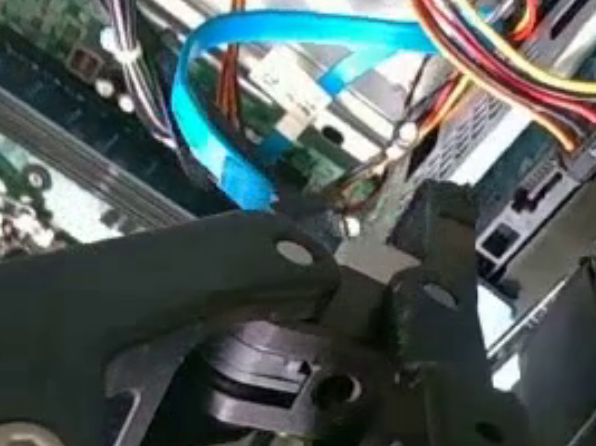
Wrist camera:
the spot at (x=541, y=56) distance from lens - 0.202 m
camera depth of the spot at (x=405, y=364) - 0.099 m
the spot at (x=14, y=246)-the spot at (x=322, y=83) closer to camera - the spot at (x=322, y=83)
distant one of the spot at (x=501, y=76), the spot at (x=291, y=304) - the spot at (x=501, y=76)
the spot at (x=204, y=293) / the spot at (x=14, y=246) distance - 0.305 m
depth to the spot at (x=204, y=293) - 0.096 m
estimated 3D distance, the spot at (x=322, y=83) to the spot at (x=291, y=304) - 0.193 m
